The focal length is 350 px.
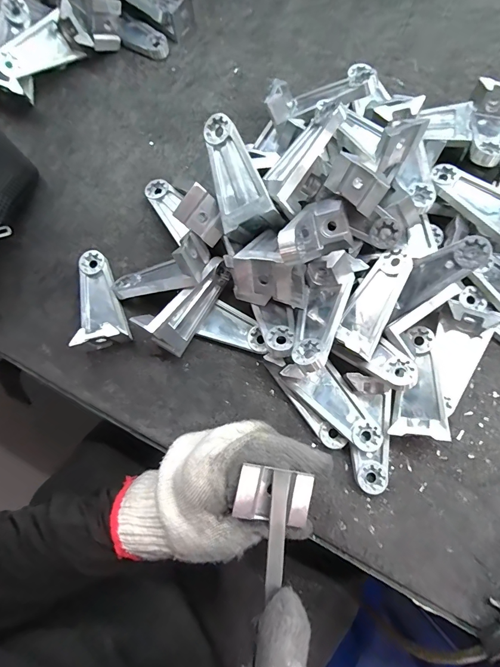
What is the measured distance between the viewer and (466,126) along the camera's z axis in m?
0.33

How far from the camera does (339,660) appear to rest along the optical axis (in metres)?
0.69

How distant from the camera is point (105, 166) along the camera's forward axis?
1.220ft

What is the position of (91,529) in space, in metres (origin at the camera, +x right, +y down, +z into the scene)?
(-0.114, 0.141, 0.251)

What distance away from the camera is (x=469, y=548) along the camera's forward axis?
280 mm

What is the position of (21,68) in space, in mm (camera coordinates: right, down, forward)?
(-243, -282, 371)

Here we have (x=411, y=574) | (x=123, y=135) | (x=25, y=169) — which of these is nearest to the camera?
(x=411, y=574)

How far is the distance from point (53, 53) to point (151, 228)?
23.5 centimetres

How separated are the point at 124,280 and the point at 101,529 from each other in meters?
0.21

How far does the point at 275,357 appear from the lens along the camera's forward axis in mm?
288

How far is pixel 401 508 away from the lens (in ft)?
0.94

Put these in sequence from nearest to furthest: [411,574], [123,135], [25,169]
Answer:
[411,574] → [25,169] → [123,135]

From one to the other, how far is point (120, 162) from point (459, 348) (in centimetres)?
38.0

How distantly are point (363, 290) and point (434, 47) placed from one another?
0.31 meters

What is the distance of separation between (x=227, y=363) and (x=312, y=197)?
16.4 cm

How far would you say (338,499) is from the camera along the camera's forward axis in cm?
29.1

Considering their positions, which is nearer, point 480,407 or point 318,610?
point 480,407

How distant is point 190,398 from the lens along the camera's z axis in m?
0.32

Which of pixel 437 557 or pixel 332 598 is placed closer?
pixel 437 557

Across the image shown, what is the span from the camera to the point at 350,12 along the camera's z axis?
40.2 centimetres

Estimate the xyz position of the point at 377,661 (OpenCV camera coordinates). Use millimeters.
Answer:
(218, 563, 598)

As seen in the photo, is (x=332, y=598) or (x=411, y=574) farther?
(x=332, y=598)

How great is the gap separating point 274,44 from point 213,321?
12.97 inches
